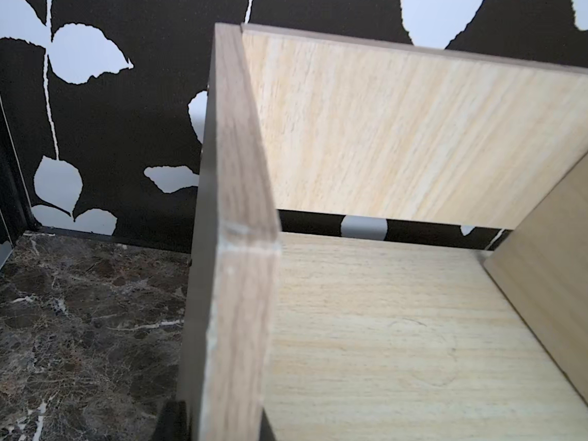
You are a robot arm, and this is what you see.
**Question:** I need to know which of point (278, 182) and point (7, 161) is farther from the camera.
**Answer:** point (7, 161)

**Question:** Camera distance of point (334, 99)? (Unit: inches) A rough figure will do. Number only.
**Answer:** 6

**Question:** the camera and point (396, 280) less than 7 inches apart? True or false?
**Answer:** false

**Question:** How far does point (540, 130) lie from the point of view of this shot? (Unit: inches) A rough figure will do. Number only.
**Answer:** 7

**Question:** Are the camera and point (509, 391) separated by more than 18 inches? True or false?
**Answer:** false

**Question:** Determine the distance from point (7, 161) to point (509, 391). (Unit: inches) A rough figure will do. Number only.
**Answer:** 22

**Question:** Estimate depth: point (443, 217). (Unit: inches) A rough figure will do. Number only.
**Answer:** 8

